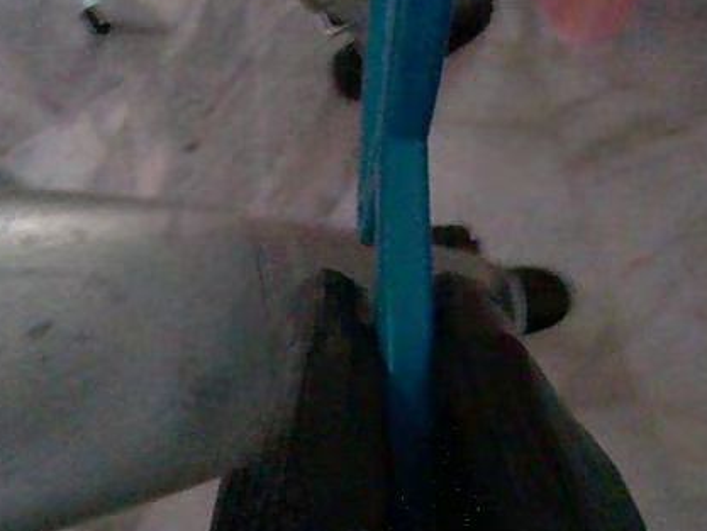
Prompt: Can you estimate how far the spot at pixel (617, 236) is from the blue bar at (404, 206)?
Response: ~61.1cm

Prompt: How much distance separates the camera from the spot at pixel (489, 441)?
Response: ~6.4cm

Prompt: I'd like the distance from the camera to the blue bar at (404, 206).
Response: ~8.2cm

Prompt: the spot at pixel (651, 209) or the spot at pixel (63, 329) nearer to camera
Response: the spot at pixel (63, 329)

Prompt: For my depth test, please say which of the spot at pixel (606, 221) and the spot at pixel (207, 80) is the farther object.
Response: the spot at pixel (207, 80)

